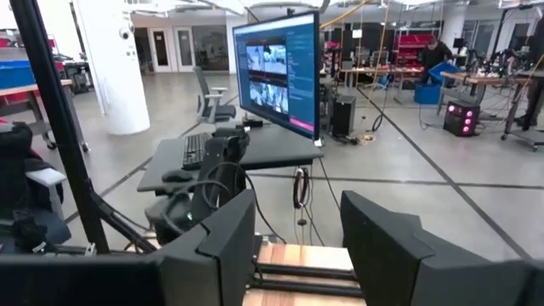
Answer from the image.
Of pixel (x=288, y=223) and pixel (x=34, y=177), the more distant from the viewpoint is pixel (x=288, y=223).
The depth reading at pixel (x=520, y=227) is 2.27 m.
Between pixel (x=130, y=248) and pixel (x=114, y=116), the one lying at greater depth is pixel (x=114, y=116).
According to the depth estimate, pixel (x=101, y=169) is 3.22 m from the camera.
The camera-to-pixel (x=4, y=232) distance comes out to 0.75 m.
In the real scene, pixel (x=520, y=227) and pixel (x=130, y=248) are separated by 2.91 m, point to point.
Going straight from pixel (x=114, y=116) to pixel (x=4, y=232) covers 3.97 m.
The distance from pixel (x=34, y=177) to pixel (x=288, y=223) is 1.72 m.
